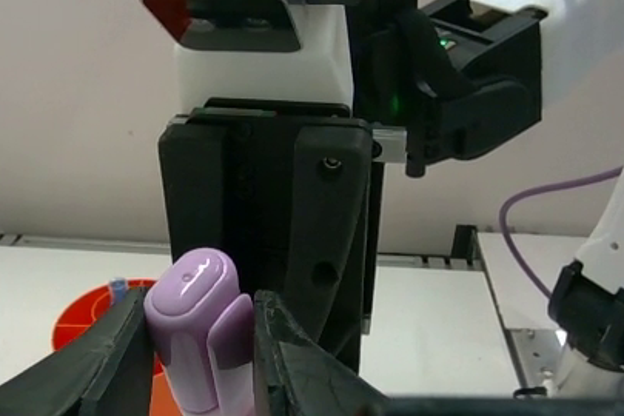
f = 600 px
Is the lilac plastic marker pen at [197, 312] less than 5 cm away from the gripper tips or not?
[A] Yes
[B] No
[A] Yes
